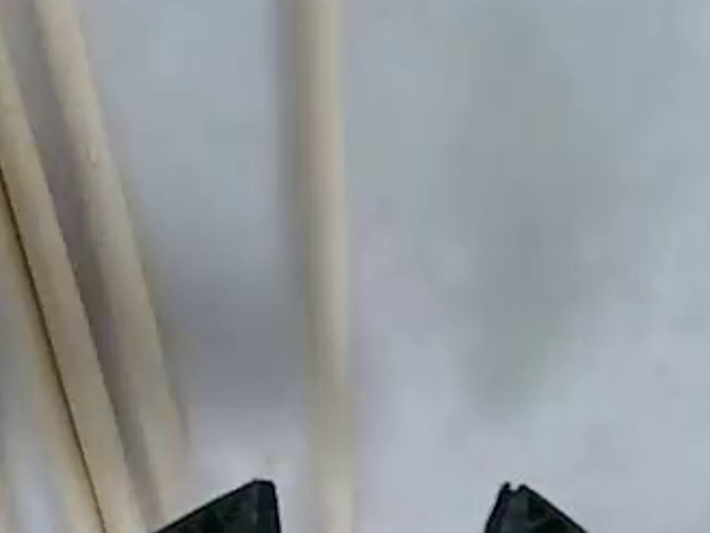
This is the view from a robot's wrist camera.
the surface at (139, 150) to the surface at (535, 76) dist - 57 mm
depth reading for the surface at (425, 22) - 140 mm
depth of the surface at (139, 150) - 134 mm
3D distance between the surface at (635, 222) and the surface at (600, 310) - 14 mm
